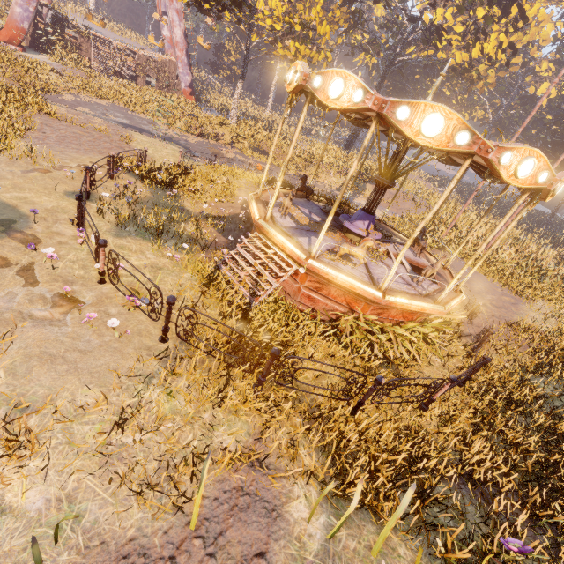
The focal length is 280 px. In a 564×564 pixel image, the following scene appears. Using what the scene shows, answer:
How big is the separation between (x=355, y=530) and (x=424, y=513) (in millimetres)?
1442

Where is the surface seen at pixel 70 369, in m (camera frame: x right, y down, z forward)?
(-3.22, 1.33, 4.29)

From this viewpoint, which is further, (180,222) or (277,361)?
(180,222)

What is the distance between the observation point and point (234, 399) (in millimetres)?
4938

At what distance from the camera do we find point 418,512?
4320mm

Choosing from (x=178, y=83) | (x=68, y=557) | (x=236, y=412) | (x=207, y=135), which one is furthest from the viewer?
(x=178, y=83)

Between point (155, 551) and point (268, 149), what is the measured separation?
27868mm

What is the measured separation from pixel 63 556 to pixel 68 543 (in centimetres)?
11

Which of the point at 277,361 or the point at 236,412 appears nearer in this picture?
the point at 236,412

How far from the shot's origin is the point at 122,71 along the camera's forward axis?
29875mm

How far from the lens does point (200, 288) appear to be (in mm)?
6582

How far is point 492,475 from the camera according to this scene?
18.6ft

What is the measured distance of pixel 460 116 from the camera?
4.90 metres

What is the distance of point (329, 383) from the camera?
586 cm

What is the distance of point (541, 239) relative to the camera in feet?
101

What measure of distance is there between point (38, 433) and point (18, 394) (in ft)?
2.31

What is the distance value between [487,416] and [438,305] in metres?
2.82

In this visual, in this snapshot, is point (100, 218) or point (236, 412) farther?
point (100, 218)

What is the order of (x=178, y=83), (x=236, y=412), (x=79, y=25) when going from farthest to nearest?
1. (x=178, y=83)
2. (x=79, y=25)
3. (x=236, y=412)

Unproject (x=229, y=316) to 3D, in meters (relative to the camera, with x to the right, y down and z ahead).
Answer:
(-1.19, 0.79, 6.41)

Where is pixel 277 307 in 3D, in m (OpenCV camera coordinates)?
(-0.13, 0.71, 7.69)

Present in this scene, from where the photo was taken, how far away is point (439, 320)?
8539 millimetres

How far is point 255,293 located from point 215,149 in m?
18.2
